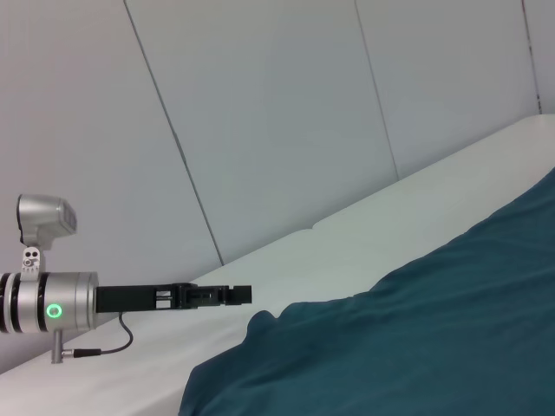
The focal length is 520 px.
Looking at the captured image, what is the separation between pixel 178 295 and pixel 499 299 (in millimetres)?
323

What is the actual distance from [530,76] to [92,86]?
898mm

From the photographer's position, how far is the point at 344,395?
0.457 metres

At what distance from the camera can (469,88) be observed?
1.082 metres

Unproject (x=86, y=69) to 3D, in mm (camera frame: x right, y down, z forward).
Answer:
(-279, -200, 754)

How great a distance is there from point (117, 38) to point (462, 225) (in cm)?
55.6

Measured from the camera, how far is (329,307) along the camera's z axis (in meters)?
0.620

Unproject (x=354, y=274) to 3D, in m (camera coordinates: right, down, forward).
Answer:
(0.095, 0.085, 0.693)

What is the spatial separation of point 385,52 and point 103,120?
0.522m

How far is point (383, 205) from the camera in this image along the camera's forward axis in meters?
0.913

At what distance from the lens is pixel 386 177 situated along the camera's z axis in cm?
103.3

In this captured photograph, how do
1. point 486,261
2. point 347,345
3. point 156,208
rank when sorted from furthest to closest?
point 156,208 → point 486,261 → point 347,345

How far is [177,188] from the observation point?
84.8 centimetres

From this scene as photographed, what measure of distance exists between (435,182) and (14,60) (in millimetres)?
689

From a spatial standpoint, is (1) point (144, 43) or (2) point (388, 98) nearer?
(1) point (144, 43)

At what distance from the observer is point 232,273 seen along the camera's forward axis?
842 millimetres

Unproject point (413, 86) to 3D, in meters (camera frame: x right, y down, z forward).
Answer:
(0.253, -0.240, 1.020)

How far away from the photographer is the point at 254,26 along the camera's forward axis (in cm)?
85.4

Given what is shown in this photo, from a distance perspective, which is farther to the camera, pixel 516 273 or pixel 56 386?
pixel 56 386

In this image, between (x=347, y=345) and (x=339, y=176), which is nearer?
(x=347, y=345)

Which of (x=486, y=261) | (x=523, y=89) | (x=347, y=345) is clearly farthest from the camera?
(x=523, y=89)

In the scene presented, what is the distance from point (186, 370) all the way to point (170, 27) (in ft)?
1.639

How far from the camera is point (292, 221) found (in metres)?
0.955
